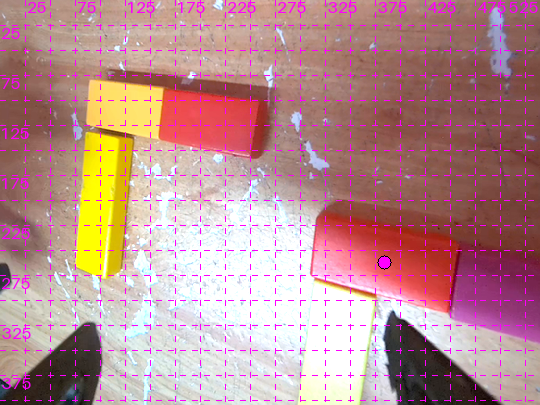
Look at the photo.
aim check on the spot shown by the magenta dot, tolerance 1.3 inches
Nope

